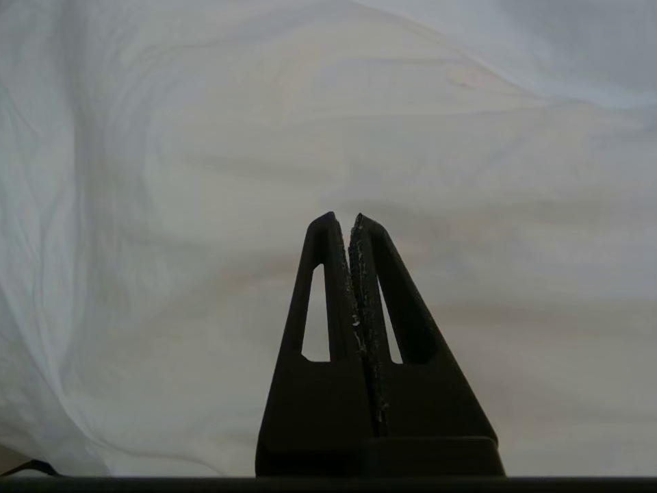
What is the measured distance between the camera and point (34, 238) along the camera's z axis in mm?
285

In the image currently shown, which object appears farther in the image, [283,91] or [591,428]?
[283,91]

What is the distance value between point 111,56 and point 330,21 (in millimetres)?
161

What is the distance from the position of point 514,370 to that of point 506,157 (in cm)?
13.3

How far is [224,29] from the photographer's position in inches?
11.90

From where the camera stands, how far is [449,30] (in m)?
0.293

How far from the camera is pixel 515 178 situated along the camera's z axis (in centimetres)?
27.6

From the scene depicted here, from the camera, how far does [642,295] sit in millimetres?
233

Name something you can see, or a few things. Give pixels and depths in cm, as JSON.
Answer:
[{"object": "duvet", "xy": [151, 170], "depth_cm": 28.6}]

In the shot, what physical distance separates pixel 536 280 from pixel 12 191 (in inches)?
13.30

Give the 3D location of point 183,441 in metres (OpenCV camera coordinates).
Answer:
(-0.077, 0.104, 0.232)

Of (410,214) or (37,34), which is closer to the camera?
(410,214)

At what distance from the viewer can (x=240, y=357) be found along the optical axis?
0.256 m

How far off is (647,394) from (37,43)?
0.447 metres

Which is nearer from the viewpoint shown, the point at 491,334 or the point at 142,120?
the point at 491,334

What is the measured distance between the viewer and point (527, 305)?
0.240 m

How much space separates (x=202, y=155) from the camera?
0.288 meters

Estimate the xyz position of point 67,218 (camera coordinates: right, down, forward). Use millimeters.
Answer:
(-171, -19, 283)
